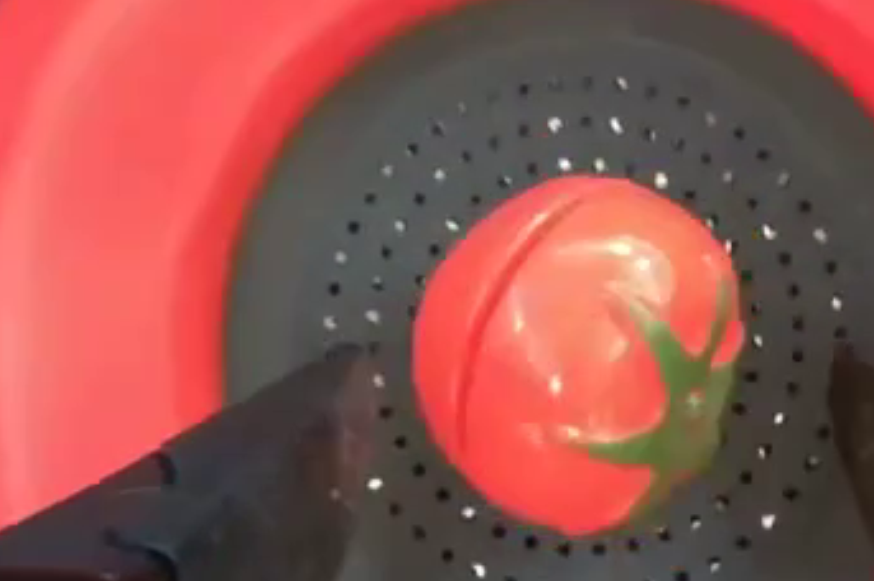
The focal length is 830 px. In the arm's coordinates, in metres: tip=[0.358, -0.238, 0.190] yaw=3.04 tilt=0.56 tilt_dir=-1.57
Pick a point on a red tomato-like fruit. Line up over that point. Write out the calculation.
Red tomato-like fruit: at (617, 273)
Spot straight below the gripper: (617, 393)
Gap right in the picture: about 0.000 m
Gap up in the picture: about 0.020 m
Picture right, in the arm's axes = (cos(yaw), sin(yaw)) = (cos(3.04), sin(3.04)) = (-0.995, 0.101)
Picture up, in the arm's axes = (-sin(yaw), cos(yaw)) = (-0.101, -0.995)
Move = gap right * picture right + gap up * picture up = 0.000 * (-0.995, 0.101) + 0.020 * (-0.101, -0.995) = (-0.002, -0.020) m
Target = tip + move = (0.358, -0.238) + (-0.002, -0.020) = (0.356, -0.258) m
Distance to move = sqrt((-0.002)^2 + (-0.020)^2) = 0.02010 m
Lined up already (within 0.02 m)? 0.02010 >= 0.02, so no
